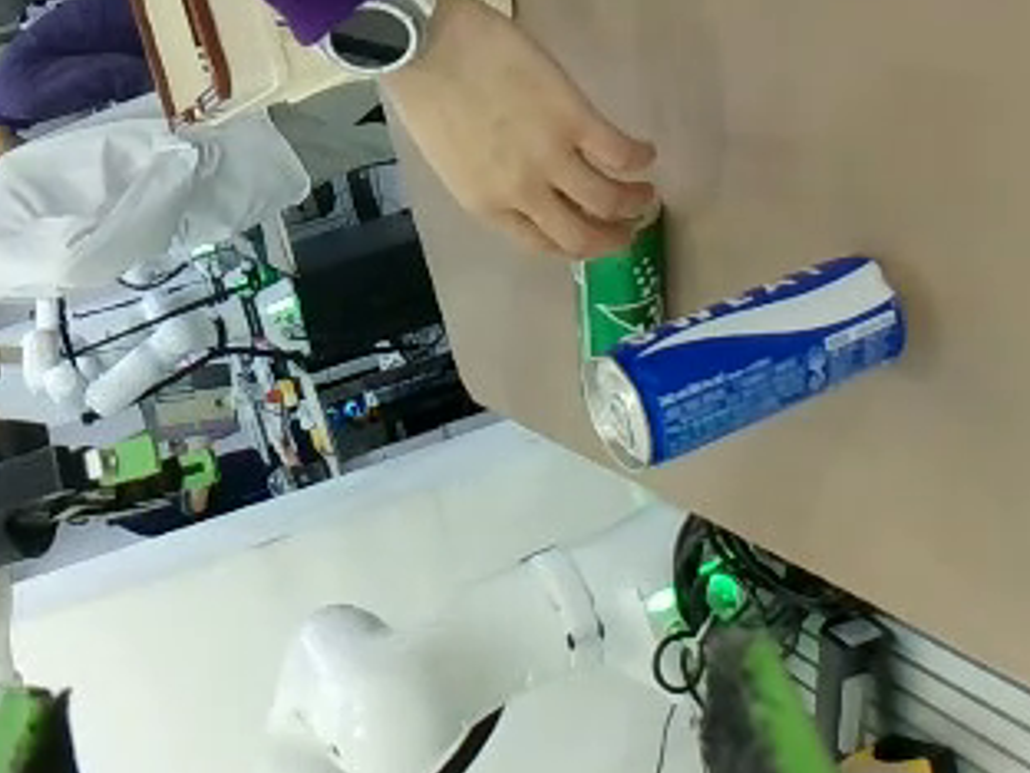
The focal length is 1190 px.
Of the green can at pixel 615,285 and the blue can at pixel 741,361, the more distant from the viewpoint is the green can.
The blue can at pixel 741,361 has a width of 4.9 centimetres.
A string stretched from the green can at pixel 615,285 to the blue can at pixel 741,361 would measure 20.9 centimetres.
